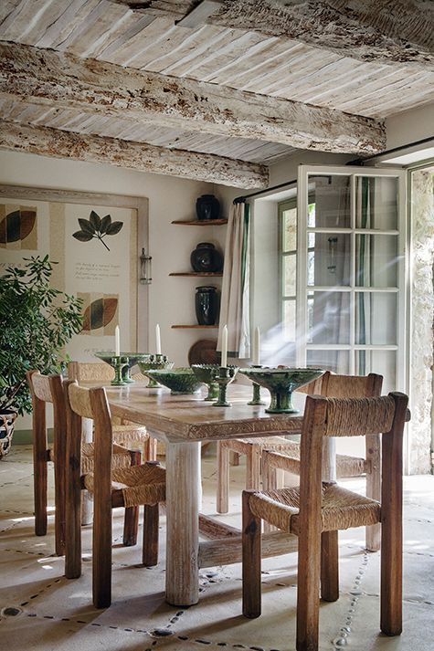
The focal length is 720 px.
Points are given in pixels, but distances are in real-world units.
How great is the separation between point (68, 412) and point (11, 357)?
255 centimetres

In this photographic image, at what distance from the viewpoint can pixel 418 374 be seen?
17.1 ft

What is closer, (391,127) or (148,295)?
(391,127)

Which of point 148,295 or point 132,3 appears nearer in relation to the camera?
point 132,3

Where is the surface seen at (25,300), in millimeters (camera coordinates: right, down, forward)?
(-1455, -187, 5496)

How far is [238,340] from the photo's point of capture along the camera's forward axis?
6535 millimetres

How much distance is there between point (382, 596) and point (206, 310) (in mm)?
4650

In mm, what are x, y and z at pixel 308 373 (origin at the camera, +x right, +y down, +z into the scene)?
(340, 180, 2695)

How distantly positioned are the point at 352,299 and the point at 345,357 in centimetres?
40

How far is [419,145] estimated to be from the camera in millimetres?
4695

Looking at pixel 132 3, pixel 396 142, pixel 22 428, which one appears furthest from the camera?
pixel 22 428

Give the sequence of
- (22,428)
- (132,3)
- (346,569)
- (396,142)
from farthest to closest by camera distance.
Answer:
(22,428) > (396,142) > (346,569) > (132,3)

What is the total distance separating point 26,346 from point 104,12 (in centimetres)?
297

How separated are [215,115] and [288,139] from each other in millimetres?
634

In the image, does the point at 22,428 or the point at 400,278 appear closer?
the point at 400,278

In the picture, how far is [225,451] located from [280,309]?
2.56 m

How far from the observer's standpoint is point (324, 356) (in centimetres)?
507

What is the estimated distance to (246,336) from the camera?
652cm

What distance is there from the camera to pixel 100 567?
271 cm

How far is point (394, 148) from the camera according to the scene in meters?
4.90

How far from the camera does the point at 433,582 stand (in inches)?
119

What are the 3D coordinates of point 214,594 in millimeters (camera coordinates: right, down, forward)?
(-11, 1066, 2867)

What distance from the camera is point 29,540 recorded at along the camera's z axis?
360 centimetres
